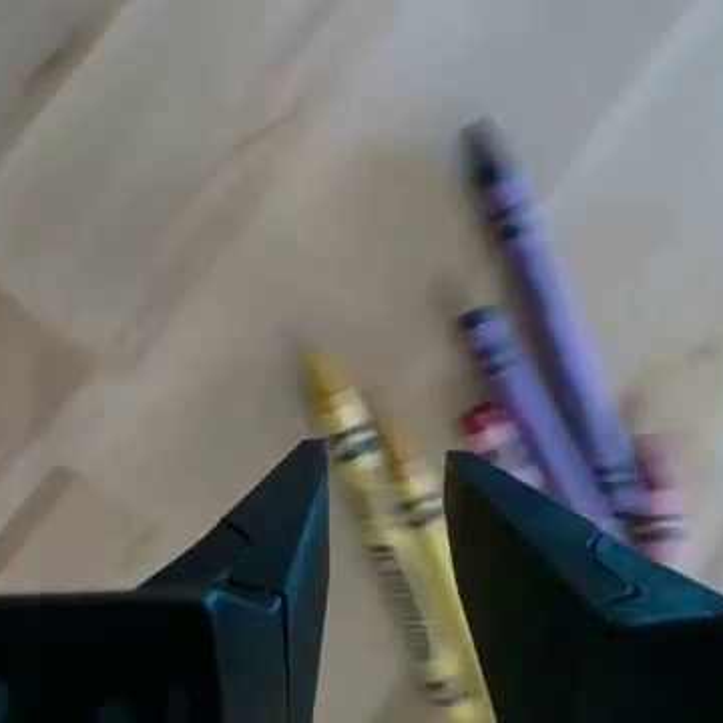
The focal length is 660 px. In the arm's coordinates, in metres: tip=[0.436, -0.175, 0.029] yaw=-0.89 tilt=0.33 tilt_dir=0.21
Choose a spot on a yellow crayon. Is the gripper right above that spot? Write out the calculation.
Yellow crayon: at (456, 693)
Spot straight below the gripper: (366, 438)
Offset right in the image ~ 0.021 m
Offset up in the image ~ -0.058 m
Image right, in the arm's axes = (cos(yaw), sin(yaw)) = (cos(-0.89), sin(-0.89)) = (0.629, -0.777)
Image up, in the arm's axes = (-sin(yaw), cos(yaw)) = (0.777, 0.629)
Move = offset right * image right + offset up * image up = 0.021 * (0.629, -0.777) + (-0.058) * (0.777, 0.629) = (-0.032, -0.053) m
Target = tip + move = (0.436, -0.175) + (-0.032, -0.053) = (0.404, -0.228) m
Length of the move = sqrt((-0.032)**2 + (-0.053)**2) = 0.062 m
Lined up (within 0.02 m)? 0.062 >= 0.02, so no
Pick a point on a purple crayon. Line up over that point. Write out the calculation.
Purple crayon: at (511, 209)
Spot straight below the gripper: (366, 438)
Offset right in the image ~ 0.031 m
Offset up in the image ~ 0.049 m
Image right, in the arm's axes = (cos(yaw), sin(yaw)) = (cos(-0.89), sin(-0.89)) = (0.629, -0.777)
Image up, in the arm's axes = (-sin(yaw), cos(yaw)) = (0.777, 0.629)
Move = offset right * image right + offset up * image up = 0.031 * (0.629, -0.777) + 0.049 * (0.777, 0.629) = (0.058, 0.007) m
Target = tip + move = (0.436, -0.175) + (0.058, 0.007) = (0.494, -0.168) m
Length of the move = sqrt(0.058**2 + 0.007**2) = 0.058 m
Already lined up (within 0.02 m)? 0.058 >= 0.02, so no
